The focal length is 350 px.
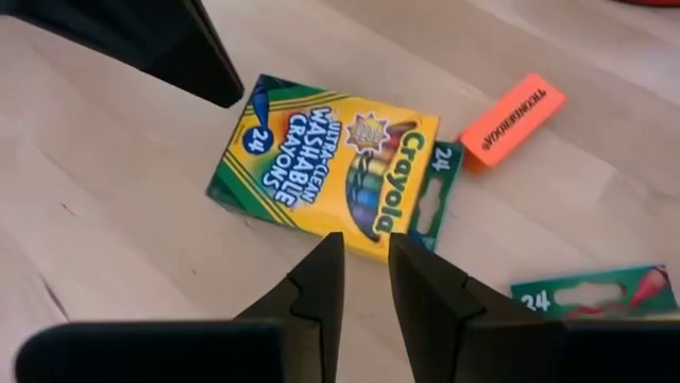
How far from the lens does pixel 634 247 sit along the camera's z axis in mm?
163

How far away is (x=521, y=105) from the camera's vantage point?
0.546ft

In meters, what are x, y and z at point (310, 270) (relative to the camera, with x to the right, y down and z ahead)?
(-0.006, 0.018, 0.076)

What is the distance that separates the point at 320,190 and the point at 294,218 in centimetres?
1.7

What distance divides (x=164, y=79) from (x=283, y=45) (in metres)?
0.105

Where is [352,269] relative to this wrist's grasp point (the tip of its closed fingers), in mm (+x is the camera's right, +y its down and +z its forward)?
(-3, 22, 67)

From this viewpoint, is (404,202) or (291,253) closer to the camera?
(404,202)

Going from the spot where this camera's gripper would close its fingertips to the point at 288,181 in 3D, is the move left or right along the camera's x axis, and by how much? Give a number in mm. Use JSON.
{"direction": "left", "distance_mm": 34}

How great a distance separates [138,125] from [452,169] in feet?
0.630

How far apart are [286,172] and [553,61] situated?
0.163 m

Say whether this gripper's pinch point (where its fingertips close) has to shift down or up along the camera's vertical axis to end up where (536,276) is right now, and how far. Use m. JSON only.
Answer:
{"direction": "down", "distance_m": 0.023}

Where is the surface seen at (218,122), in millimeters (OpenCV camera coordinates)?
(-73, -41, 211)

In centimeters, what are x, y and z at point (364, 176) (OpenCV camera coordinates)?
(1.2, -0.6, 16.0)

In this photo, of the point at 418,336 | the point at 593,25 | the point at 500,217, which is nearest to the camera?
the point at 418,336

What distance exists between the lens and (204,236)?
0.628ft

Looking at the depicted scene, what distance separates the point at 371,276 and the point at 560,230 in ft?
0.316

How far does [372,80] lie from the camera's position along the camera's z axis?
0.205 m

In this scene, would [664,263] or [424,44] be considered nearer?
[664,263]

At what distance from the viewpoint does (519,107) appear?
0.166 m

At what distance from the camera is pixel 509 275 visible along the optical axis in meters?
0.166

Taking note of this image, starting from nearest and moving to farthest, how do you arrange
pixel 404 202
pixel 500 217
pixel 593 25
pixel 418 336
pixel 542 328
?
pixel 542 328
pixel 418 336
pixel 404 202
pixel 500 217
pixel 593 25

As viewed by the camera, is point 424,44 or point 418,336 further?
point 424,44

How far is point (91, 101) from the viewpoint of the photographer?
22.7 cm

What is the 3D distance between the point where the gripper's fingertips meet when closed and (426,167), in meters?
0.065

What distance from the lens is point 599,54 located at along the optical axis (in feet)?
0.628

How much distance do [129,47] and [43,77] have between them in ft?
0.585

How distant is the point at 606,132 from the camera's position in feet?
0.588
